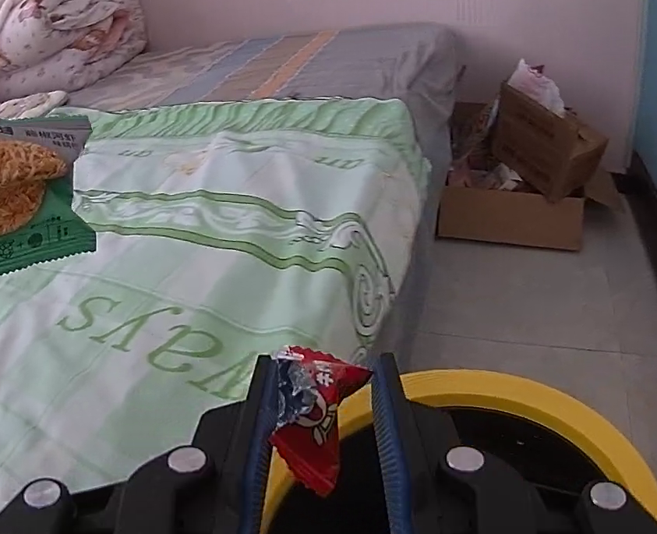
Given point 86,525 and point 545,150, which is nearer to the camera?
point 86,525

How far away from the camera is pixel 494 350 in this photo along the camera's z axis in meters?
1.024

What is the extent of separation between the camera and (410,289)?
2.281ft

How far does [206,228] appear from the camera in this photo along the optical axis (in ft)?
1.670

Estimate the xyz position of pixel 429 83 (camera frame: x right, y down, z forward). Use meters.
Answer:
(0.218, -0.395, 0.963)

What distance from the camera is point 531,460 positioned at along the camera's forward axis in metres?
0.317

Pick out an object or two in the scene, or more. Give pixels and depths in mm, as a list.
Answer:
- red wrapper (312, 423): 109 mm
- snack packet (8, 197): 148 mm

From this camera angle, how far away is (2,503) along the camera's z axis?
24.4cm

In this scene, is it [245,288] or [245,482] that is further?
[245,288]

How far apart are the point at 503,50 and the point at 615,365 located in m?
1.009

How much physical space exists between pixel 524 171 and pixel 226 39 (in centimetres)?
115.6

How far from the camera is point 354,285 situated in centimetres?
44.6

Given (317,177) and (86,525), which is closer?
(86,525)

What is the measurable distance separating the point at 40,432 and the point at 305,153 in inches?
19.00

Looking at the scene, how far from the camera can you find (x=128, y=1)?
1501 mm

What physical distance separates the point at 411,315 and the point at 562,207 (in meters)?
0.780

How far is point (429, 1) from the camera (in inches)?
52.11

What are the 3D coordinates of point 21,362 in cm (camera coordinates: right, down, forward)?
(-27.7, 8.9, 36.3)
